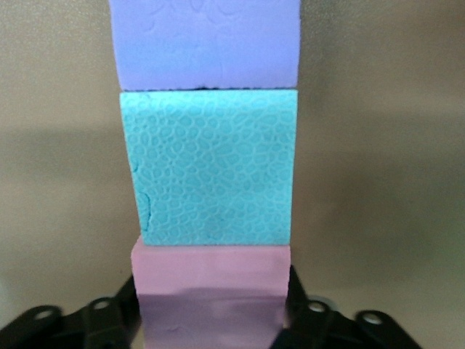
**Question:** Going by the picture from the wrist, should the gripper shift up or shift down to point at the mauve-pink block seen at column 210, row 279?
A. up
B. down
**Answer:** A.

**Question:** In the wrist-mounted camera's frame, is an up or a down shift needed to point at the light blue block seen at column 210, row 167?
A. up
B. down
**Answer:** A.

**Question:** Estimate the distance from the fingertips to the purple block seen at column 205, row 40.
A. 6.9cm
B. 45.7cm
C. 13.0cm
D. 24.4cm
**Answer:** C.

